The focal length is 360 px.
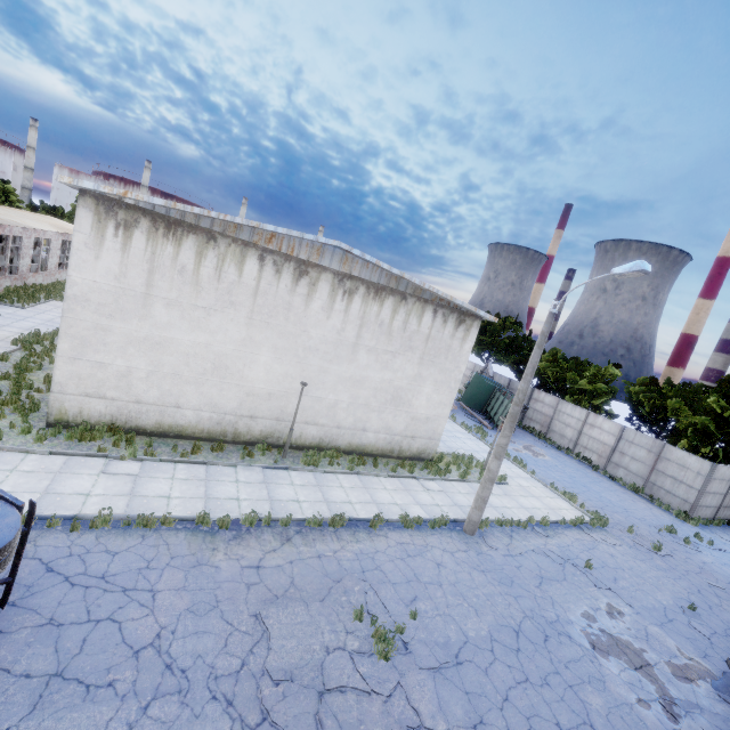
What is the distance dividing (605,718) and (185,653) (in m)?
9.07

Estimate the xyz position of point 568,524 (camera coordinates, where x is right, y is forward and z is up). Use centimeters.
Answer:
(946, 1695, -739)

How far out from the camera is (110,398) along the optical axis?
42.7ft

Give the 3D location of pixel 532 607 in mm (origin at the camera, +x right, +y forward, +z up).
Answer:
(4947, 10805, -7175)

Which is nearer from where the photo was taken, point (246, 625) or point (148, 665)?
point (148, 665)

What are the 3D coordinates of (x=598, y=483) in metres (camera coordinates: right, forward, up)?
(15.52, 24.28, -7.85)

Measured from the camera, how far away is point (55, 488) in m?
9.92

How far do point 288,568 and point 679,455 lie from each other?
26338 mm

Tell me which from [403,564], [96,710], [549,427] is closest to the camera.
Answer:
[96,710]

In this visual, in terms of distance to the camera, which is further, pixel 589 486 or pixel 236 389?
pixel 589 486

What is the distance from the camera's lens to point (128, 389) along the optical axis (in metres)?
13.1

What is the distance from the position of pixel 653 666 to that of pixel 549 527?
608cm

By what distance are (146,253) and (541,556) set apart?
1771 centimetres

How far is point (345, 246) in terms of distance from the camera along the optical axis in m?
14.0

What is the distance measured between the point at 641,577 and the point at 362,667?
12.9m

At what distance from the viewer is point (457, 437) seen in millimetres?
25125

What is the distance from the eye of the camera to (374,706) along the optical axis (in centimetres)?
685

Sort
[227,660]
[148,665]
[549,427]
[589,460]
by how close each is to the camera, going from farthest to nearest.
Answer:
[549,427] > [589,460] > [227,660] > [148,665]

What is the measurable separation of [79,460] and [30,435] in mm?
2165

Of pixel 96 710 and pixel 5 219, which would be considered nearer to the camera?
pixel 96 710

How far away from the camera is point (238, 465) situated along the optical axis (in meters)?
13.5

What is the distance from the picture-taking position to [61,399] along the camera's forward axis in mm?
12469

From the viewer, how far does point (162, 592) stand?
7.91 m
